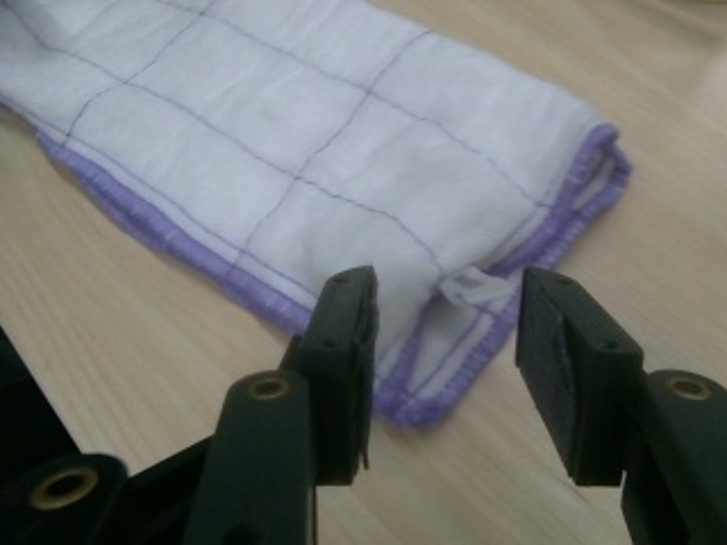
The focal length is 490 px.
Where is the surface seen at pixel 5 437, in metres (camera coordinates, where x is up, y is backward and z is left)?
(-0.076, -0.237, 0.164)

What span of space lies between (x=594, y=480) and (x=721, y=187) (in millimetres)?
140

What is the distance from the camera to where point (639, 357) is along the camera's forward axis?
0.224 ft

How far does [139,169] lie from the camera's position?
199 millimetres

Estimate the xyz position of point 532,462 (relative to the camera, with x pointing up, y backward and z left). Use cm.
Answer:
(-5.3, -13.5, -4.8)

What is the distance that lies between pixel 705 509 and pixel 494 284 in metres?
0.111

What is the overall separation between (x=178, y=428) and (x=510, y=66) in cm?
17.0

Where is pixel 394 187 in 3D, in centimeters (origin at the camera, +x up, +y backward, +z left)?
(2.9, -16.9, -1.1)

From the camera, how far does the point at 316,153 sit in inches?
7.37

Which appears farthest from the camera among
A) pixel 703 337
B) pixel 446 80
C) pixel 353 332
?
pixel 446 80

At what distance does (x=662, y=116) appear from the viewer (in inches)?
6.97

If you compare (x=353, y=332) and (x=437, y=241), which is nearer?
(x=353, y=332)

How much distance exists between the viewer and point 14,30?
0.745 feet

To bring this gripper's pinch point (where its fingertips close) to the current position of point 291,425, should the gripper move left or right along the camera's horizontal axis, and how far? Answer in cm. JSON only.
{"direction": "left", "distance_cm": 2.6}

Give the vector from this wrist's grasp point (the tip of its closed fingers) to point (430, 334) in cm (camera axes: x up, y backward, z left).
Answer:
(-1.1, -4.4, -0.4)

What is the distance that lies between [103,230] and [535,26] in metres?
0.193

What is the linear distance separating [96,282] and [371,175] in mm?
105

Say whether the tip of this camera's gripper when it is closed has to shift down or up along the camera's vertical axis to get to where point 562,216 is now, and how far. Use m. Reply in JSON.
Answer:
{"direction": "up", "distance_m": 0.027}

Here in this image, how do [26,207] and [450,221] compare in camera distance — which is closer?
[450,221]

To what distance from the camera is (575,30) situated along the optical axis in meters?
0.201

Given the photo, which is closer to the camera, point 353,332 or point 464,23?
point 353,332

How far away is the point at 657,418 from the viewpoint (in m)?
0.061

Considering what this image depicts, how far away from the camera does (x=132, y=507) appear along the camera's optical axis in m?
0.059

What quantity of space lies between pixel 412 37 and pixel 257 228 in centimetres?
9.9

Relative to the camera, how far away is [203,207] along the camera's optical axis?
0.187 meters

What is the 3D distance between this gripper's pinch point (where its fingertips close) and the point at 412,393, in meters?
0.045

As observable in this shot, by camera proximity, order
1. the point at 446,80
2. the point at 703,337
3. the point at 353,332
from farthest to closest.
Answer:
1. the point at 446,80
2. the point at 703,337
3. the point at 353,332
